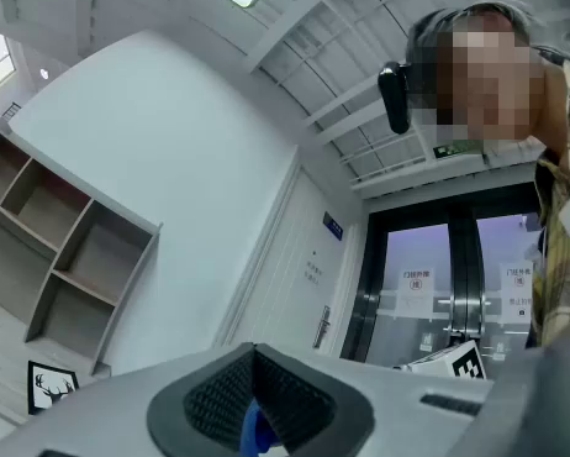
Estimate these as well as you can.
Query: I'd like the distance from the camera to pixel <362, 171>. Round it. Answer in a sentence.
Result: The z-distance from the camera to pixel <362, 171> is 2.04 metres.
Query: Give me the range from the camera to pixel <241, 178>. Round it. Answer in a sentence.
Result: The camera sees pixel <241, 178> at a depth of 1.03 metres.
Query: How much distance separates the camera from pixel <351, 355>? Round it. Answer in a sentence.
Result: The distance between the lens and pixel <351, 355> is 1.42 metres.
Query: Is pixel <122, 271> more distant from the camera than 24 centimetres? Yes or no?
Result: Yes
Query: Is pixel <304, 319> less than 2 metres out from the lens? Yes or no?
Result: Yes
